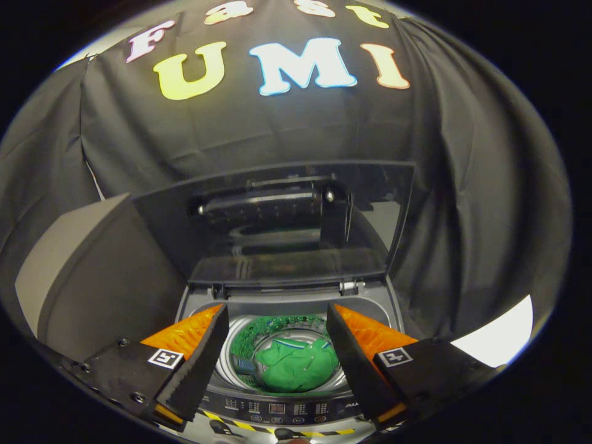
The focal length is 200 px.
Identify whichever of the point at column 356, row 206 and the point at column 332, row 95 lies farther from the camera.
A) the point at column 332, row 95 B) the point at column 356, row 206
A
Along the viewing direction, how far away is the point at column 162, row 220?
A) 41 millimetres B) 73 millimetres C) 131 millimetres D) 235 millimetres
D
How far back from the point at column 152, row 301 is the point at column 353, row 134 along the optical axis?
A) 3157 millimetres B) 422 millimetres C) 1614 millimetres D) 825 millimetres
B
